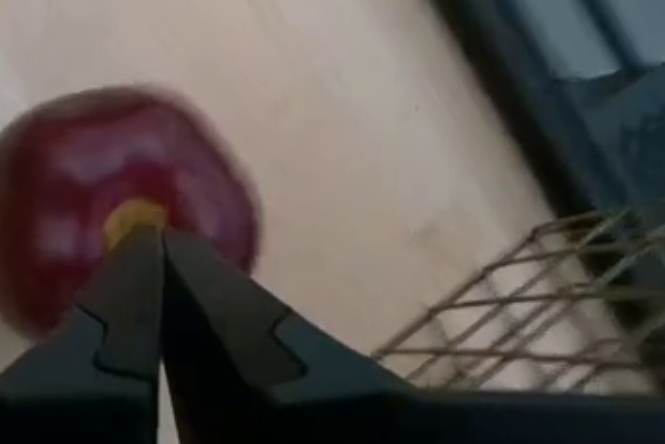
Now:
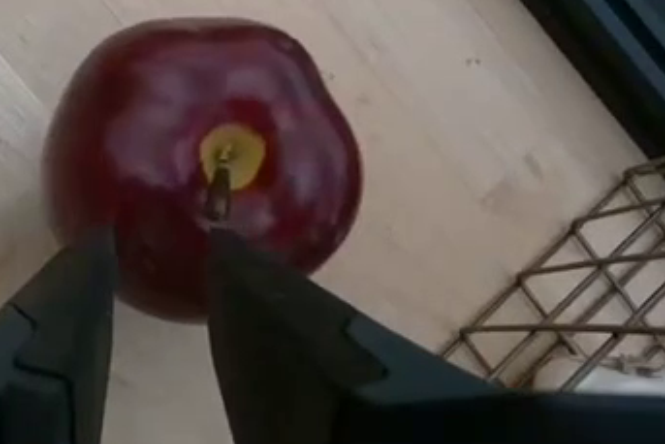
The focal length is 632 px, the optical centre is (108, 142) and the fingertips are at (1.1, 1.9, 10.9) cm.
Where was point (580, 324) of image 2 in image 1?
[476, 350]
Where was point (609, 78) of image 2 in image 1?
[535, 144]
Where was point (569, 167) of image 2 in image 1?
[488, 217]
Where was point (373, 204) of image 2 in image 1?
[297, 238]
